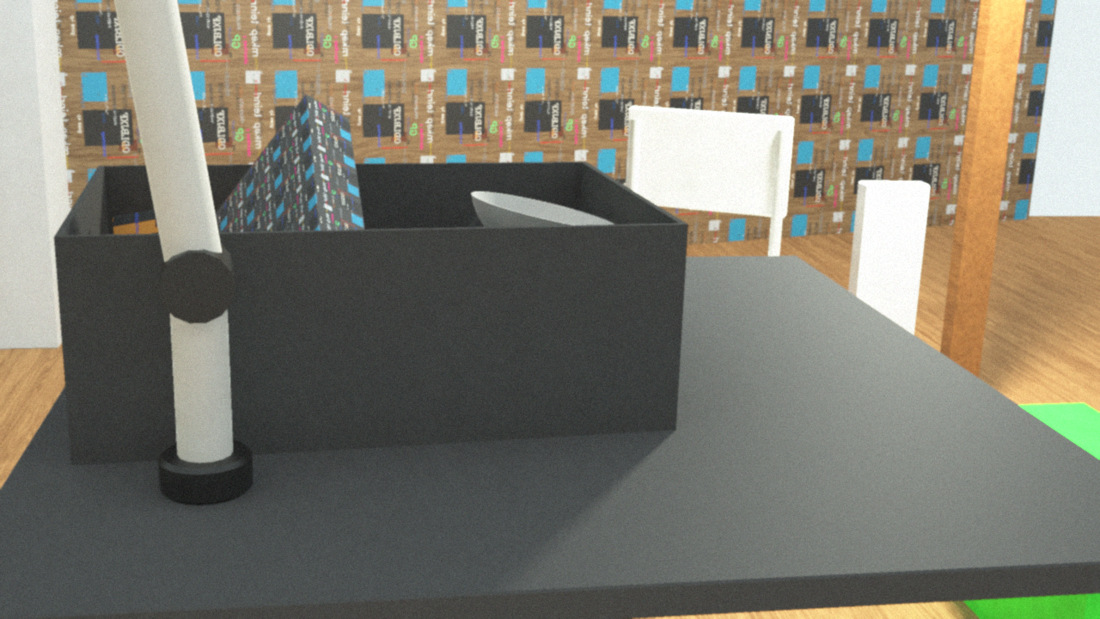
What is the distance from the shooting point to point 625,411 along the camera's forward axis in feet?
4.334

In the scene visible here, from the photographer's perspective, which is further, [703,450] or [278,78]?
[278,78]

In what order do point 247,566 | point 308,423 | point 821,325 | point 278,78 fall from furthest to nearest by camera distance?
point 278,78
point 821,325
point 308,423
point 247,566

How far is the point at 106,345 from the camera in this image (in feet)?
3.873

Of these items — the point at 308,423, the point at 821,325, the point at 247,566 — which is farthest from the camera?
the point at 821,325

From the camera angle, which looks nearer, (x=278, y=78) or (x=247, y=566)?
(x=247, y=566)

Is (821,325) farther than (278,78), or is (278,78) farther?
(278,78)

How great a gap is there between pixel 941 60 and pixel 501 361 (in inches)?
205.76

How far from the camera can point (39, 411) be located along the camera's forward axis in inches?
134.94

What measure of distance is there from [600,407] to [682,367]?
0.260m

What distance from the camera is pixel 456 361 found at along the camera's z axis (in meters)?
1.264

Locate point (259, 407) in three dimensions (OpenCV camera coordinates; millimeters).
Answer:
(-279, 94, 1230)

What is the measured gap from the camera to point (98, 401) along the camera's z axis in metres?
1.193

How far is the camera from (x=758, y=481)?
121.5 centimetres

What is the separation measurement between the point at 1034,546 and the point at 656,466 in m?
0.348

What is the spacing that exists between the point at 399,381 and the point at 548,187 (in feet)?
1.561

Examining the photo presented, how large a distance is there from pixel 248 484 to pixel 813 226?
5.036 metres

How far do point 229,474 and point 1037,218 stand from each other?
19.943ft

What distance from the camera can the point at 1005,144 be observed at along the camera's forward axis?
3.364 metres

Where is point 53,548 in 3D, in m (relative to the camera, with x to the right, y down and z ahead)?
(-0.404, 0.194, 1.039)

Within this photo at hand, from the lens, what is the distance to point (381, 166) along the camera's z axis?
5.216 feet

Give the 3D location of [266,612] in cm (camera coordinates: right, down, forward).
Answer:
(-21.3, 22.8, 96.2)

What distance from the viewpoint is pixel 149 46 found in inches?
40.42
